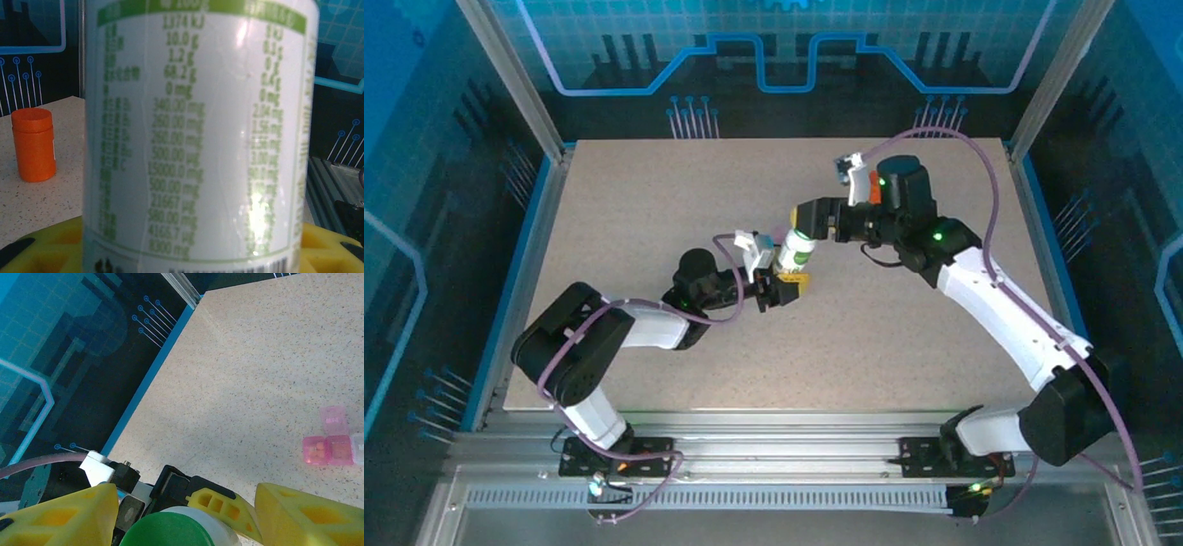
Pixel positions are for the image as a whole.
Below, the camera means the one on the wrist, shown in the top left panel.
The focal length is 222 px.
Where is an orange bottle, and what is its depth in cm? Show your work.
Position in the image: (34, 145)
Edges: (30, 107), (39, 181)
Apparent size = sqrt((39 - 30)**2 + (181 - 107)**2) = 75 px
Actual size ~ 11.8 cm
Depth = focal length * actual size / apparent size = 222 * 11.8 / 75 = 34.9 cm
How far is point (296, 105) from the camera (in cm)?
4.8
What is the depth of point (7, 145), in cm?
42.4
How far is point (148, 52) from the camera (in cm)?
4.2
